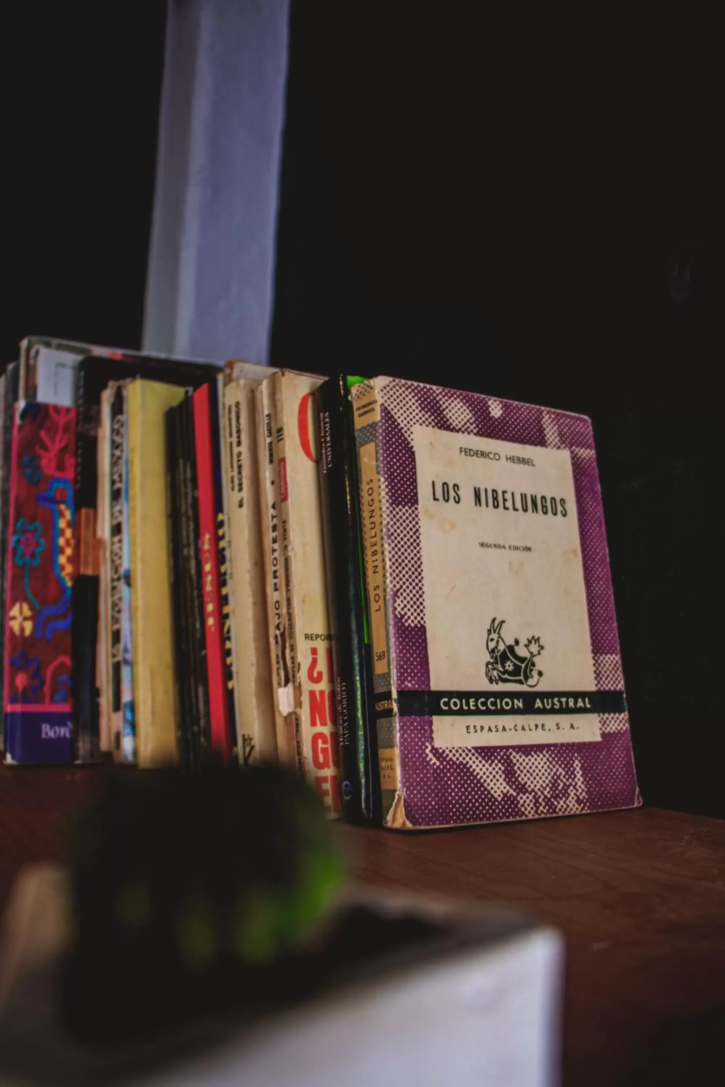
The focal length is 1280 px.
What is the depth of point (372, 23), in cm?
76.0
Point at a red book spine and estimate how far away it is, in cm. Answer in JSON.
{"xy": [210, 574], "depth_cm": 59.4}
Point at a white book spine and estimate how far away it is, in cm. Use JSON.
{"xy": [308, 589], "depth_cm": 53.0}
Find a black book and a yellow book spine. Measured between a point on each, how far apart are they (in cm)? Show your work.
Black book: pixel (346, 603), depth ≈ 52.2 cm
Yellow book spine: pixel (150, 573), depth ≈ 65.2 cm
Offset across the image ≈ 10.2 cm
Depth offset = 65.2 − 52.2 = 13.0 cm
Total distance = √(offset across the image² + depth offset²) = √(10.2² + 13.0²) = 16.5 cm
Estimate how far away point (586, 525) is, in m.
0.580
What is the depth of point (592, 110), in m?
0.602
